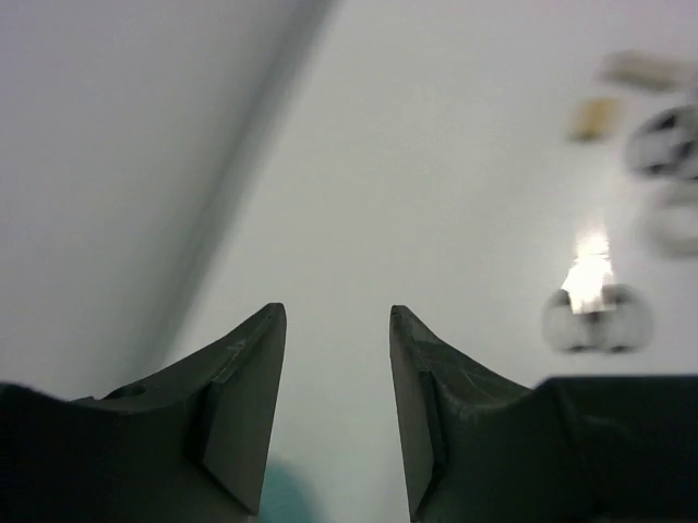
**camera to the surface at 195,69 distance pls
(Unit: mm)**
approximately 489 millimetres

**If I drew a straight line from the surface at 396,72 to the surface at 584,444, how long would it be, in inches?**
approximately 18.6 inches

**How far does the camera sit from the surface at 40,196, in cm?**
approximately 39.8 centimetres

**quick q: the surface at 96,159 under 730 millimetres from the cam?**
yes

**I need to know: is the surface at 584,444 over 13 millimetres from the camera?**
yes

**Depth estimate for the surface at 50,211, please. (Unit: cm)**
approximately 40.9 centimetres

